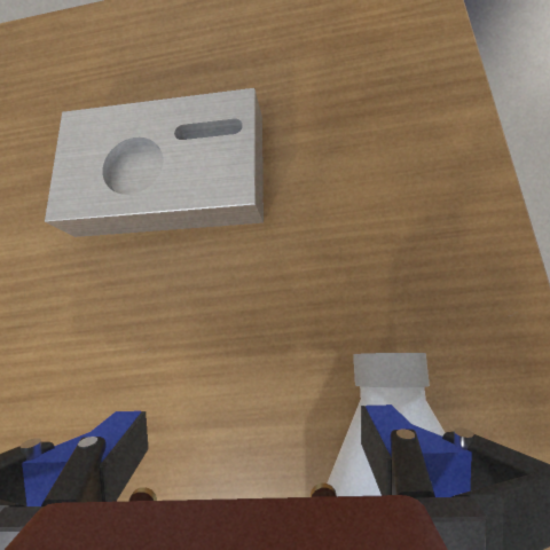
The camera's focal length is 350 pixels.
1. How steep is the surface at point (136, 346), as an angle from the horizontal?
0 deg.
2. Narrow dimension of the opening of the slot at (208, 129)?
10 millimetres.
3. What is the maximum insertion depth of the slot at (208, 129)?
10 millimetres.
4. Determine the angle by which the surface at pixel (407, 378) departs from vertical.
75 deg.
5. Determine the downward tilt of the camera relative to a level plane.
73 deg.
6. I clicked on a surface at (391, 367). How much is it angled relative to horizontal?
7 deg.
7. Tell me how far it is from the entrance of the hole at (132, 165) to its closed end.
8 millimetres.
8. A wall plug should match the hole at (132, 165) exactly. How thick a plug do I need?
37 millimetres.
